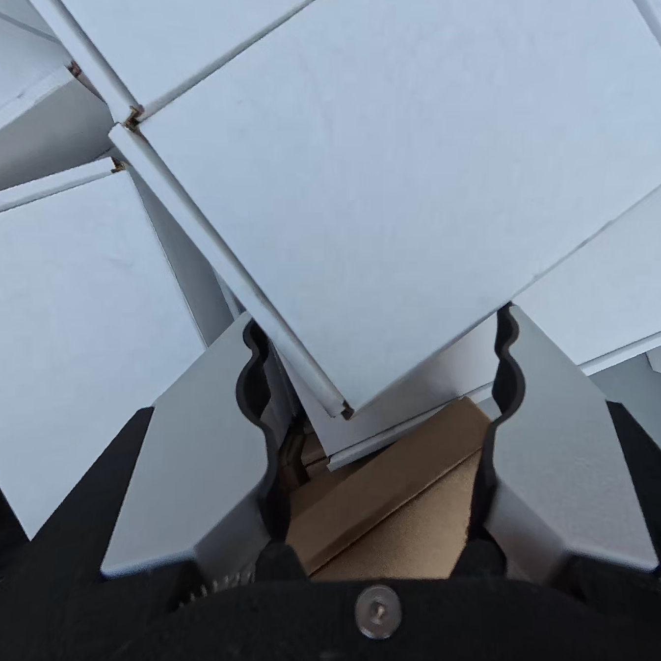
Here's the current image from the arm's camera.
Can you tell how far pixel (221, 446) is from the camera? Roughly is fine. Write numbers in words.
eight centimetres

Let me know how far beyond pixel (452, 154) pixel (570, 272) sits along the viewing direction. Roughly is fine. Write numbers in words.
six centimetres

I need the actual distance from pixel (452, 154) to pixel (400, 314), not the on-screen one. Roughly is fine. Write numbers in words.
five centimetres

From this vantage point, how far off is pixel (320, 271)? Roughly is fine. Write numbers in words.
twelve centimetres

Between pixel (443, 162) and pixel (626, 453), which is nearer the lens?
pixel (626, 453)

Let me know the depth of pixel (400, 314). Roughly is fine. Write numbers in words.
twelve centimetres

